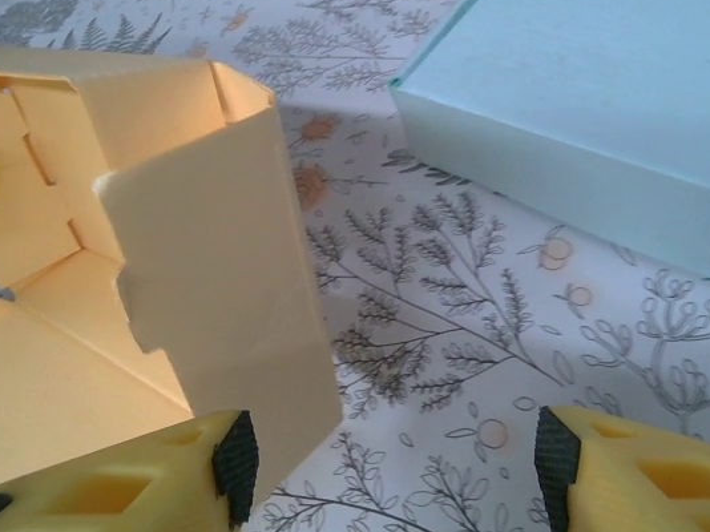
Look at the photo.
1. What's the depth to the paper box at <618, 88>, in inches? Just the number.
6.5
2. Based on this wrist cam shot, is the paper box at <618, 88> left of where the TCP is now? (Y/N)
N.
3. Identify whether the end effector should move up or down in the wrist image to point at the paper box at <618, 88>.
up
